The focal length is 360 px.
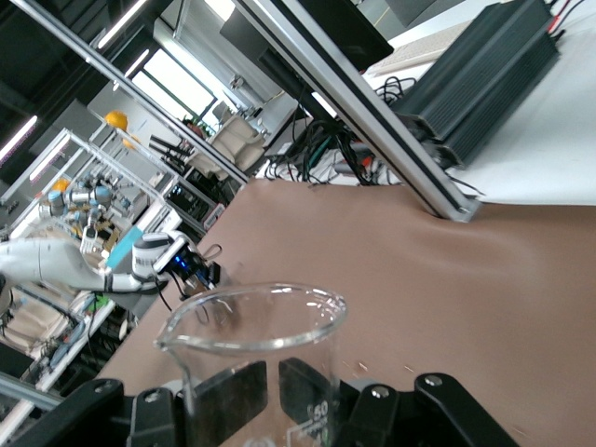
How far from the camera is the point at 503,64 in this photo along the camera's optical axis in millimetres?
548

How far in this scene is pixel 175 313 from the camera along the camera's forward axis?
0.401 feet

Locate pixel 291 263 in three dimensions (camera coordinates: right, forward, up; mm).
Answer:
(-18, 810, -85)

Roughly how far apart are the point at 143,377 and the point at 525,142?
3.585 ft

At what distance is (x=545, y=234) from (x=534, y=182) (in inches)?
4.08

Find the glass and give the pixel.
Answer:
[251, 350]

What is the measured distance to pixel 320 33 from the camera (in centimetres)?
39.1

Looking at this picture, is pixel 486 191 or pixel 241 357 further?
pixel 486 191

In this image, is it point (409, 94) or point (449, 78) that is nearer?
point (449, 78)

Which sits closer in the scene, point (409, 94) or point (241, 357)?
point (241, 357)

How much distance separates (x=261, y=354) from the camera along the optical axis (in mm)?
101

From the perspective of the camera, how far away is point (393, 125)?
1.461 feet

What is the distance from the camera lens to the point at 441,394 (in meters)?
0.10

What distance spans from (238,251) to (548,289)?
2.871 feet

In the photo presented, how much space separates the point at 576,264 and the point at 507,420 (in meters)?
0.17

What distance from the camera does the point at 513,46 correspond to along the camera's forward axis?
543 millimetres

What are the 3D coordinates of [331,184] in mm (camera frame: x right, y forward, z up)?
(81, 916, 102)

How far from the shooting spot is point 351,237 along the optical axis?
693 millimetres
